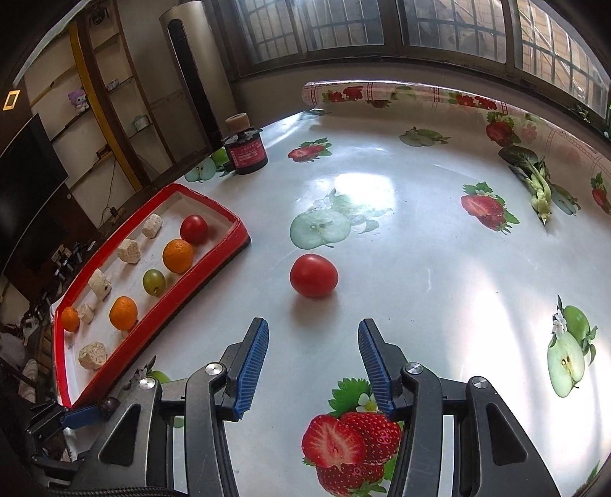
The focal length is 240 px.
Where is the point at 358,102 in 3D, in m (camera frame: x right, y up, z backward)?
(0.097, 0.333, -0.400)

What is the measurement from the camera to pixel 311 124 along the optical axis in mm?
432

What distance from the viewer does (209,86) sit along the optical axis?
128.4cm

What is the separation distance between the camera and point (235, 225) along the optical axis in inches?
8.16

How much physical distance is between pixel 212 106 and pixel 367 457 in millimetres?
2015

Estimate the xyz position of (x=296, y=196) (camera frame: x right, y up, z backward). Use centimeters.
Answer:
(-1.8, 7.8, -26.9)

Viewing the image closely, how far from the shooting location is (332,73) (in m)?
1.074

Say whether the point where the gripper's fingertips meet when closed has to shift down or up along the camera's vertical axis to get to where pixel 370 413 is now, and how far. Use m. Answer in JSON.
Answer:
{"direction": "down", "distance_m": 0.055}

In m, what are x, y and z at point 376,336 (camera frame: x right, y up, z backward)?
(0.029, -0.032, -0.099)

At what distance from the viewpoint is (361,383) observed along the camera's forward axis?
0.433ft

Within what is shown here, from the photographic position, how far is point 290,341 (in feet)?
0.523

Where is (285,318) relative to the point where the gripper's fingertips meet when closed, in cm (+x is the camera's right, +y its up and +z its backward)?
(-2.1, -0.5, -4.3)

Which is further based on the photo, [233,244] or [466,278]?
[233,244]

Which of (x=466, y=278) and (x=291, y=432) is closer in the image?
(x=291, y=432)

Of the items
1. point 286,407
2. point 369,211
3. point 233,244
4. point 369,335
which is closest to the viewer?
point 369,335

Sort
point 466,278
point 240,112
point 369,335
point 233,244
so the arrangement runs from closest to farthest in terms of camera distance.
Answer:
point 369,335
point 466,278
point 233,244
point 240,112

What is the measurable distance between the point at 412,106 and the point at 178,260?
456mm

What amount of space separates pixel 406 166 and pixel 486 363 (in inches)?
9.88

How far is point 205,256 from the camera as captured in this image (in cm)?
18.8

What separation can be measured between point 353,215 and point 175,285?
0.178m

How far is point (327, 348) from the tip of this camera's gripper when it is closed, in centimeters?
3.2

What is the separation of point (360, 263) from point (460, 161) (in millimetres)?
241

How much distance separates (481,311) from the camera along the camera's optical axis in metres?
0.141

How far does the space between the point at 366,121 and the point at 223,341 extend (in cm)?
45.7

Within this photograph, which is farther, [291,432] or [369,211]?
[369,211]

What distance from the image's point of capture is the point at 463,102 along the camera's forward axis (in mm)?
259

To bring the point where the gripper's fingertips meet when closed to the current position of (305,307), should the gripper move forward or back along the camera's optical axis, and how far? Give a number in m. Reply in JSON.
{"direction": "forward", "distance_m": 0.046}
